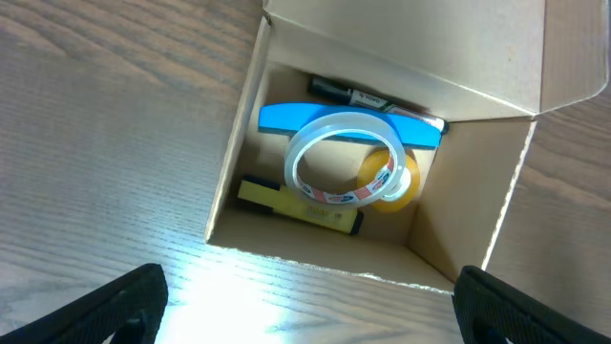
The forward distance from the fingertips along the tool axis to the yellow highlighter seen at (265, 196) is 15.6 cm.
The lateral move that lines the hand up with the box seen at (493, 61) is 12.0 cm to the right.
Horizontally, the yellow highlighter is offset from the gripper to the left.
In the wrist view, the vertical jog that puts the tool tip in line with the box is 4.9 cm up.
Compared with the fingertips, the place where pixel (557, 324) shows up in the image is lower.
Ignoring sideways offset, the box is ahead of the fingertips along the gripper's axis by 13.8 cm.
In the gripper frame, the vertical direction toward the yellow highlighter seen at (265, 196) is down.
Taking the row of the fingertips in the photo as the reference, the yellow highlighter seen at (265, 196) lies above it.
